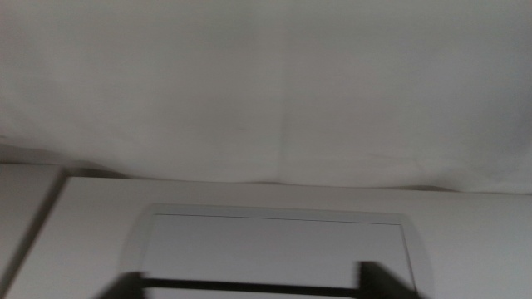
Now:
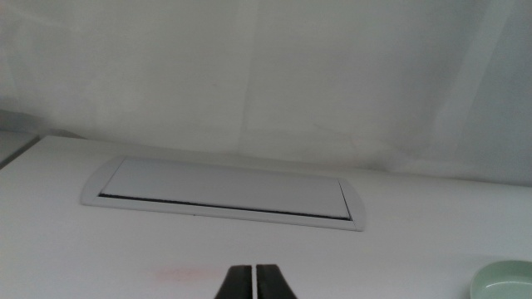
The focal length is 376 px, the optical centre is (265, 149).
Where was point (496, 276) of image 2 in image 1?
out of view
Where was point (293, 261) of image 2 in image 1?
out of view
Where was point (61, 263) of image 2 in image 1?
out of view
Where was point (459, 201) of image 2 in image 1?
out of view
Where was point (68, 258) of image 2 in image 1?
out of view
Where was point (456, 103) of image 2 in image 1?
out of view
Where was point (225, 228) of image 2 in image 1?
out of view
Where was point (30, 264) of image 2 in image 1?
out of view
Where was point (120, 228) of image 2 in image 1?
out of view
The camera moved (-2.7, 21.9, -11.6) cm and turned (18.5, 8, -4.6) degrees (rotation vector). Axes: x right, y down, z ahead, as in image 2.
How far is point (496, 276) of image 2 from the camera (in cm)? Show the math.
Same point in image 1: out of view, so can't triangulate
Depth: about 40.0 cm
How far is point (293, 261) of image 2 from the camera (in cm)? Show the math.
Same point in image 1: out of view, so can't triangulate
Depth: about 39.0 cm
